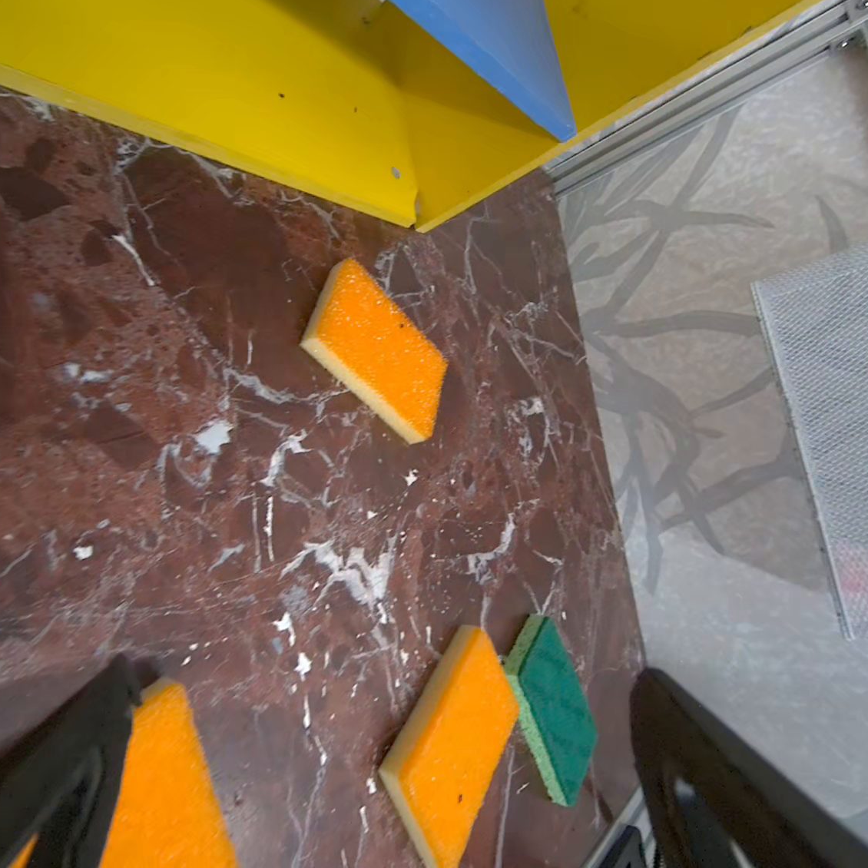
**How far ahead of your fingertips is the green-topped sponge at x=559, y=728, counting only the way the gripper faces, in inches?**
7.8 inches more.

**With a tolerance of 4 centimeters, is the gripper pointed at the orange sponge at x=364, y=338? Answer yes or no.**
Yes

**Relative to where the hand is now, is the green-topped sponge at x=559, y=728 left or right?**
From what I can see, right.

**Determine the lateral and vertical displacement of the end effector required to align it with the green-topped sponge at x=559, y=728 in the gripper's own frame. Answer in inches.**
Move the gripper 5.8 inches to the right and 12.3 inches down.

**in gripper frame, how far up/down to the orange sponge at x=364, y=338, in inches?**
The up/down move of the end effector in its own frame that lines it up with the orange sponge at x=364, y=338 is 1.1 inches down.

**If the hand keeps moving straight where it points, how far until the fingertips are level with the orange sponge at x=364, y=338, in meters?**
0.264 meters in the pointing direction.

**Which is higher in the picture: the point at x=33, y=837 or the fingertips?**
In the picture, the fingertips appear higher than the point at x=33, y=837.

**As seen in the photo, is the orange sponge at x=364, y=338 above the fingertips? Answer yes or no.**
Yes.

